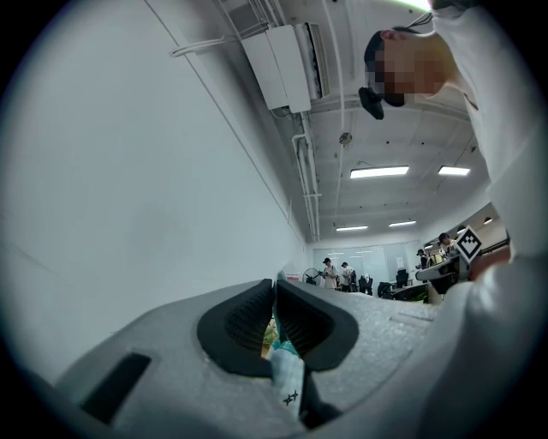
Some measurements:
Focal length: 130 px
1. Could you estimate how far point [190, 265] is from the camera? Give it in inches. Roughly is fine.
Roughly 21 inches
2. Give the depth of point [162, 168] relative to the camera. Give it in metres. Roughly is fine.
Roughly 0.42 metres
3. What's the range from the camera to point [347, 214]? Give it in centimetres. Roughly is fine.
Roughly 478 centimetres
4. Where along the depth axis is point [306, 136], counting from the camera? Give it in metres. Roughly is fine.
Roughly 1.62 metres
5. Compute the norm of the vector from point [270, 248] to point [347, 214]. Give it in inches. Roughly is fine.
Roughly 175 inches
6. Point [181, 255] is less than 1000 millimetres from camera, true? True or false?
True
